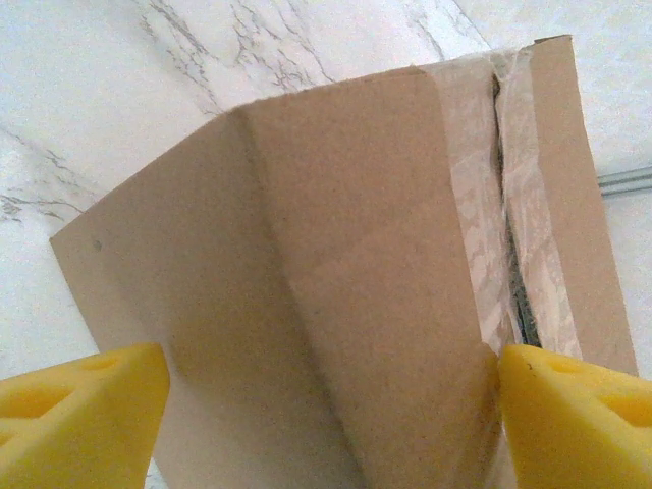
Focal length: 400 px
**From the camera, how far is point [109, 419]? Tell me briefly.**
Approximately 7.2 cm.

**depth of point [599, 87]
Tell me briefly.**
Somewhere near 52.0 cm.

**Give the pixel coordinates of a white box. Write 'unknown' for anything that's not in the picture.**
unknown

